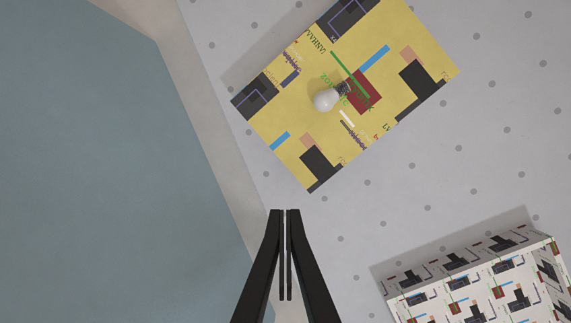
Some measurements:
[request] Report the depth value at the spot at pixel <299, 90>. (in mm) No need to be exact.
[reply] 280
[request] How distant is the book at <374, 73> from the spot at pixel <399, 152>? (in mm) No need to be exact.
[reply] 105
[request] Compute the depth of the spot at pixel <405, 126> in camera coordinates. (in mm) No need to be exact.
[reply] 311
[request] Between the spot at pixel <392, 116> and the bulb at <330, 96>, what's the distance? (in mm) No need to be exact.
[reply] 75
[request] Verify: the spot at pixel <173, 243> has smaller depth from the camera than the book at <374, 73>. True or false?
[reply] false
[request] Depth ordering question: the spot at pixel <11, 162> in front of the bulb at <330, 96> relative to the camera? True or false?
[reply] false
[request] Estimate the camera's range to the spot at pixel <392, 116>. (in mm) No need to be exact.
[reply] 276
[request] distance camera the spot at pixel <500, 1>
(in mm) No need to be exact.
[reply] 287
